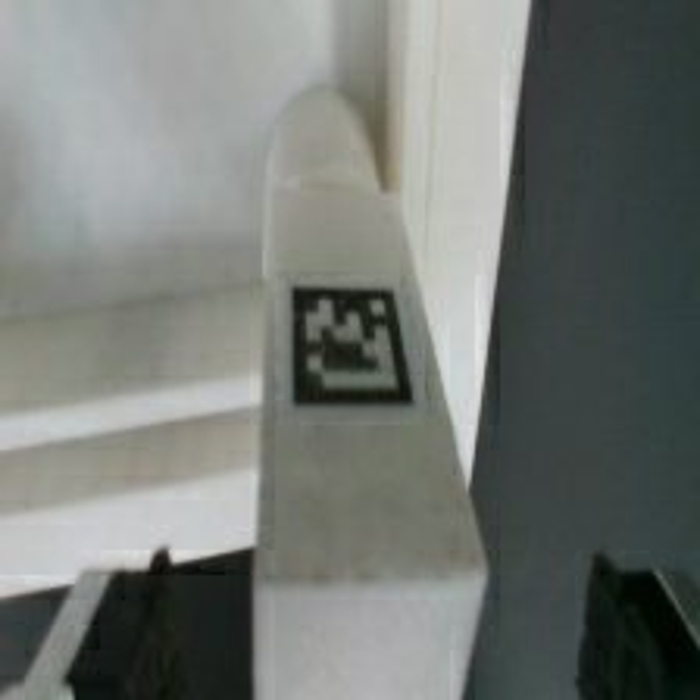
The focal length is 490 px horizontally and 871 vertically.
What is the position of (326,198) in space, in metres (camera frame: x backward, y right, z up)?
(-0.119, -0.007, 0.020)

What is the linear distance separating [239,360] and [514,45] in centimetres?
9.0

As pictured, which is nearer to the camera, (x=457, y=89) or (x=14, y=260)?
(x=457, y=89)

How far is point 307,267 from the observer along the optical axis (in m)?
0.103

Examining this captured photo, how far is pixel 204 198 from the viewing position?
147 mm

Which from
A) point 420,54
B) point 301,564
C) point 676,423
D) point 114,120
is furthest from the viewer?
point 676,423

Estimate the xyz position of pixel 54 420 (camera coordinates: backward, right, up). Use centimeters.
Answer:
(-13.6, -8.2, -1.2)

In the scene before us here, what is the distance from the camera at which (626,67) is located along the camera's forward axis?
15.3cm

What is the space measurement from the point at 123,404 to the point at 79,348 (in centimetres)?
2.1

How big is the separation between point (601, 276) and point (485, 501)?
72mm

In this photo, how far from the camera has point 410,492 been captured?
0.248ft

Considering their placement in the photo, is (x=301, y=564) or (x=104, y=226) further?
(x=104, y=226)

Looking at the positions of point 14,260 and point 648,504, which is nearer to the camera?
point 14,260

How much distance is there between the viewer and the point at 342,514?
0.073m

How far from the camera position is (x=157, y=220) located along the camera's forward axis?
0.147 metres

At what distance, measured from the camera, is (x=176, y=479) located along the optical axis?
5.87 inches

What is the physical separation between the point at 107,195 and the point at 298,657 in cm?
10.7

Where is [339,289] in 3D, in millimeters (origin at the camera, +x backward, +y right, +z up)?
(-100, -3, 6)

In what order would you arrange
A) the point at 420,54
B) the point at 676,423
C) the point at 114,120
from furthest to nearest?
1. the point at 676,423
2. the point at 114,120
3. the point at 420,54

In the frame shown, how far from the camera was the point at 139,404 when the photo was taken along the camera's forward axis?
0.140m

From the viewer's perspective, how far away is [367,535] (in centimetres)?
7.1

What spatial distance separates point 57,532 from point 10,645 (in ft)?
0.290

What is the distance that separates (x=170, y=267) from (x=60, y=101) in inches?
1.48
